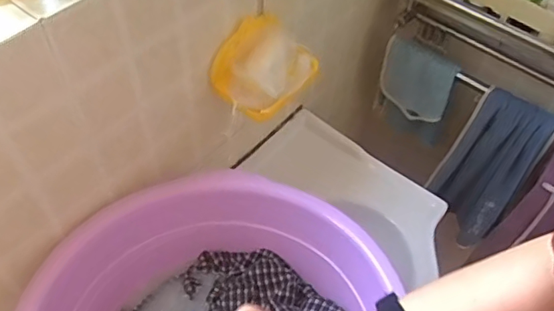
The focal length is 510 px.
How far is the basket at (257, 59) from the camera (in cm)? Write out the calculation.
Edges: (214, 90), (281, 23)
True size ≈ 12.3 cm
Size in the image = √((281 - 214)² + (90 - 23)²) = 95 px
Depth = focal length × true size / size in the image = 510 × 12.3 / 95 = 66.0 cm
